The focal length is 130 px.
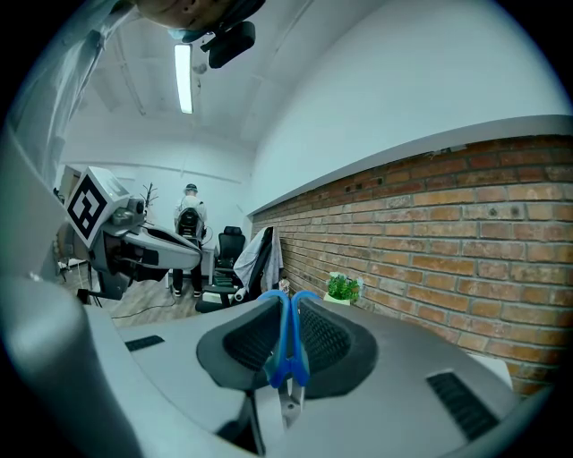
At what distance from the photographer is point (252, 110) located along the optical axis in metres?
1.918

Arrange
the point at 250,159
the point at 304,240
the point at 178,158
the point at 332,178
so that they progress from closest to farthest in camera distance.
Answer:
the point at 332,178
the point at 304,240
the point at 178,158
the point at 250,159

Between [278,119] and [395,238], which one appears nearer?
[395,238]

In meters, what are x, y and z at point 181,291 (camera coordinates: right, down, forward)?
(-1.687, 0.976, 1.680)

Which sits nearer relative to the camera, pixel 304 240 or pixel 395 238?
pixel 395 238

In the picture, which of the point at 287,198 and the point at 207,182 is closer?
the point at 287,198

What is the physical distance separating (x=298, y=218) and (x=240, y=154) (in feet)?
8.384

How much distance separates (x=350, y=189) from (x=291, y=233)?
68.8cm

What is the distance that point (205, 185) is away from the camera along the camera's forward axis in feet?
7.883

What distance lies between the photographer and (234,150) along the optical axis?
2.676 meters

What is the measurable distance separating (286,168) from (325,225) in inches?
27.73

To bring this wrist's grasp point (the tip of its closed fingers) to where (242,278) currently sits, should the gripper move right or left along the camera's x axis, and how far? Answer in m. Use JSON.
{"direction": "left", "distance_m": 0.457}

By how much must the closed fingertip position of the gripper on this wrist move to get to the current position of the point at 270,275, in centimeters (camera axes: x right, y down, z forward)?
(-15.2, 37.2, 107.5)

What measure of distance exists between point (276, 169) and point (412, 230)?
4.612 feet

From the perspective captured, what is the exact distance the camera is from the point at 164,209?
1985 millimetres

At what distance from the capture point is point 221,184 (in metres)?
2.567

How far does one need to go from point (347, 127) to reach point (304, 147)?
431 millimetres

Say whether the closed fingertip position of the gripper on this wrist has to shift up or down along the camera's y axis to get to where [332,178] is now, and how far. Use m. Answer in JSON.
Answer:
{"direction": "up", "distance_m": 0.359}

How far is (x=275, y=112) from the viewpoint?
194.8cm

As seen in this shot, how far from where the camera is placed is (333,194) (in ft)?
2.769

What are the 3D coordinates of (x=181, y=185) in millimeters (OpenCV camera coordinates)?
(-2089, -859, 2153)

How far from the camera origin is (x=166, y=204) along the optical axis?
6.578 ft

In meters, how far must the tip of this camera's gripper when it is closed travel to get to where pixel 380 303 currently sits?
0.617

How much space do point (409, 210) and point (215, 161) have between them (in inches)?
125.93

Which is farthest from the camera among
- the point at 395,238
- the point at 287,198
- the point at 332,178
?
the point at 287,198

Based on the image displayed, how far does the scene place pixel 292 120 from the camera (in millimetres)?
1276

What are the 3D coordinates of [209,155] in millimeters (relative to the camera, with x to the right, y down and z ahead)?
(-1682, -1582, 2403)
